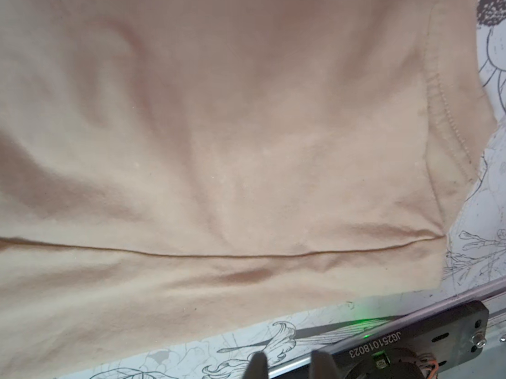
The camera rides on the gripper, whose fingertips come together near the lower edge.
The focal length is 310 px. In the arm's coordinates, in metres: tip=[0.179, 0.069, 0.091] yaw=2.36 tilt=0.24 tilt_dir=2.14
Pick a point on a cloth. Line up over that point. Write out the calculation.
Cloth: at (219, 113)
Where the gripper would land: (259, 214)
Error right in the image ≈ -0.015 m
Error up in the image ≈ 0.052 m
Image right, in the arm's axes = (cos(yaw), sin(yaw)) = (cos(2.36), sin(2.36)) = (-0.710, 0.704)
Image up, in the arm's axes = (-sin(yaw), cos(yaw)) = (-0.704, -0.710)
Move = error right * image right + error up * image up = -0.015 * (-0.710, 0.704) + 0.052 * (-0.704, -0.710) = (-0.026, -0.047) m
New position = tip + move = (0.179, 0.069) + (-0.026, -0.047) = (0.153, 0.022) m
Distance to move = sqrt((-0.026)^2 + (-0.047)^2) = 0.054 m
Lined up already (within 0.02 m)? 0.054 >= 0.02, so no
